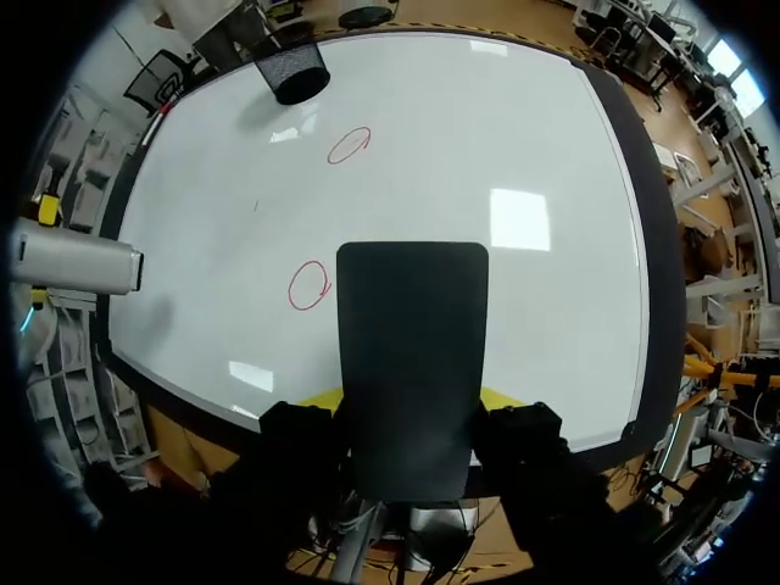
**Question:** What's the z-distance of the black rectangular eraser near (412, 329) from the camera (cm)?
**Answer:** 8.4 centimeters

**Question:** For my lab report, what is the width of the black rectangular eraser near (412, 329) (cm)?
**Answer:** 4.9 centimeters

